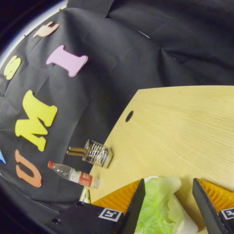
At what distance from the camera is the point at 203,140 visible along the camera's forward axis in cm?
14.0

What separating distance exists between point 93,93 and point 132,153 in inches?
23.31

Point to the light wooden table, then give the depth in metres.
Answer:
(231, 138), 0.099 metres

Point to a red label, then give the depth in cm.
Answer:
(85, 179), 45.0 cm

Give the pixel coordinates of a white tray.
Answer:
(189, 230)

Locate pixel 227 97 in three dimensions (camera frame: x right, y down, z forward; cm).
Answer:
(15.6, -3.8, 13.1)

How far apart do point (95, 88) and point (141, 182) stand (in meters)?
0.76

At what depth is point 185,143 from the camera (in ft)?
0.55

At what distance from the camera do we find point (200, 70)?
26.20 inches

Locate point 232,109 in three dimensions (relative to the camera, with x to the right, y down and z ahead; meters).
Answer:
(0.148, -0.015, 0.115)

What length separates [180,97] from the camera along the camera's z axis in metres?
0.25

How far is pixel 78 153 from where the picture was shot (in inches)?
15.85

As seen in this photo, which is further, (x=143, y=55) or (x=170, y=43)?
(x=143, y=55)

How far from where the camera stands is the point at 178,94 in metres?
0.27

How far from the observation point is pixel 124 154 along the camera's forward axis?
36.9cm

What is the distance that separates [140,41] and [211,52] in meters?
0.50

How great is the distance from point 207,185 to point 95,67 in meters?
0.86

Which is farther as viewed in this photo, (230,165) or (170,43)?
(170,43)

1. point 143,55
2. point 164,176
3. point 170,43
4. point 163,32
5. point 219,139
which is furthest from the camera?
point 143,55

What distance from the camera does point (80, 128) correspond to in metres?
0.82

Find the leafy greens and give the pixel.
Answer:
(160, 209)
